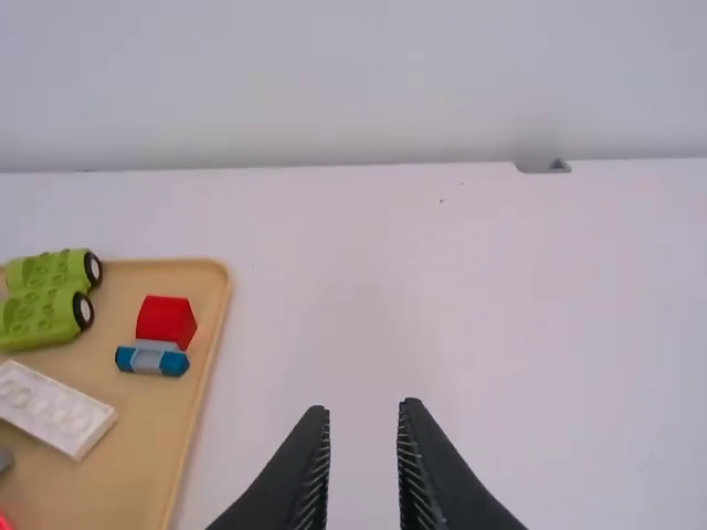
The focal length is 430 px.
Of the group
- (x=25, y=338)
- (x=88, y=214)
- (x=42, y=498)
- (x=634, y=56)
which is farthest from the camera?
(x=634, y=56)

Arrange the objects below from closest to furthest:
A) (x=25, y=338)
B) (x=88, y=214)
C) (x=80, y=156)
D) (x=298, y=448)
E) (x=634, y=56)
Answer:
(x=298, y=448), (x=25, y=338), (x=88, y=214), (x=634, y=56), (x=80, y=156)

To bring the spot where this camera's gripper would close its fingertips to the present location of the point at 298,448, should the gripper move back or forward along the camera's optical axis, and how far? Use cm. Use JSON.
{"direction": "back", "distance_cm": 2.4}

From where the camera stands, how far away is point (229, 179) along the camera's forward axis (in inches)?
20.14

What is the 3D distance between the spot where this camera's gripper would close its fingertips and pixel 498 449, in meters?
0.204

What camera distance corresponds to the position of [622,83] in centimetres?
51.7

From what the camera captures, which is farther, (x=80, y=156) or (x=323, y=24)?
(x=80, y=156)

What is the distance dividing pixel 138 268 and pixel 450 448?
0.379 m

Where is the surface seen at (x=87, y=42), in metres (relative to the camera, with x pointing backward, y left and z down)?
(-0.462, 0.298, -0.245)

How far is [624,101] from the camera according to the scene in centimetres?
53.1

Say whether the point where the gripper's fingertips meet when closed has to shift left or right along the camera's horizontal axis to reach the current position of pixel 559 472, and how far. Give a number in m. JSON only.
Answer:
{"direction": "right", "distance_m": 0.116}

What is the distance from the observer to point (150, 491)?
0.242 m

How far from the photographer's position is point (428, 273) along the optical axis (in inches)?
15.17

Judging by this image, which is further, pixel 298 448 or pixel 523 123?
pixel 523 123

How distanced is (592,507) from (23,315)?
1.294 ft

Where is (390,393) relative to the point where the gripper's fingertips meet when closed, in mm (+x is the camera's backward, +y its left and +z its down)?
(-199, -18, 50)

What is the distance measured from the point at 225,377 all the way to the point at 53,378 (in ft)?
0.394

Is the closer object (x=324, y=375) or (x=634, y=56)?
(x=324, y=375)

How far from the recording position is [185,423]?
0.898 feet

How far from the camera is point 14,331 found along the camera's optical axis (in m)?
0.302

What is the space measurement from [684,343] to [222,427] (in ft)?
1.121

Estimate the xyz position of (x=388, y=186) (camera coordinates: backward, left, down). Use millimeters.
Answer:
(-501, -29, -96)

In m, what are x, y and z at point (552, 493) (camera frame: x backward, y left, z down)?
(-0.245, -0.109, 0.129)

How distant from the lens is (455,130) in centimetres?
54.6

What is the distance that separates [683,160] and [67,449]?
700 millimetres

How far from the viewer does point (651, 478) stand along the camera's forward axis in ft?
0.825

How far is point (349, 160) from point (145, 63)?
0.258 m
